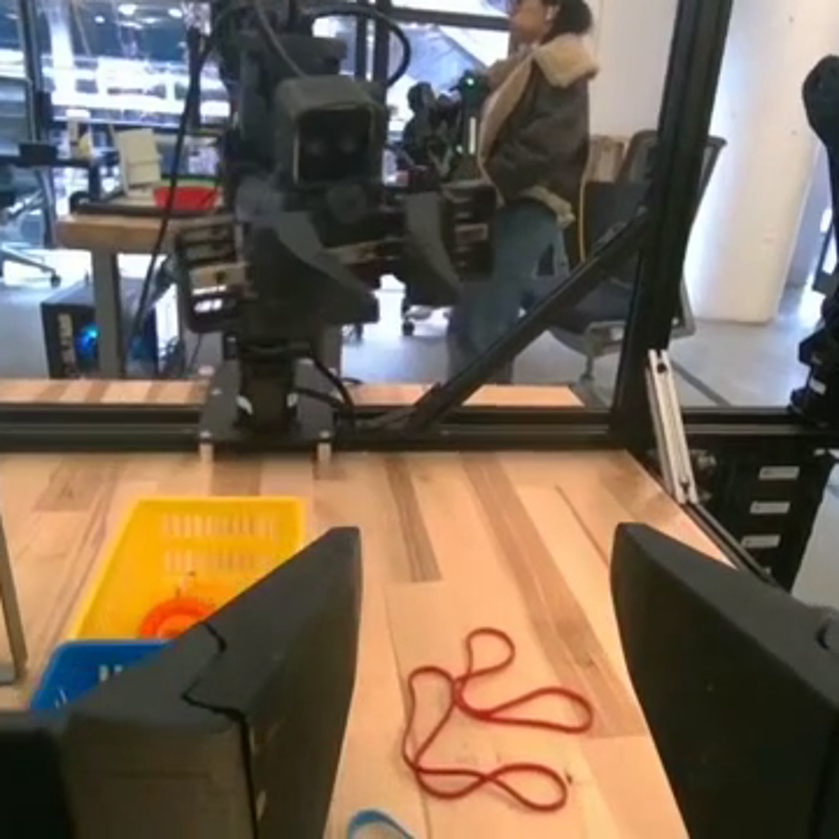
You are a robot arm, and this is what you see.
The left/right displacement of the blue basket at 87,663 relative to the tool tip is 174 millimetres left.
Measured at the fingertips, my distance to the yellow basket at 201,546 is 441 millimetres.
Looking through the camera, the blue basket at 87,663 is about 361 millimetres away.
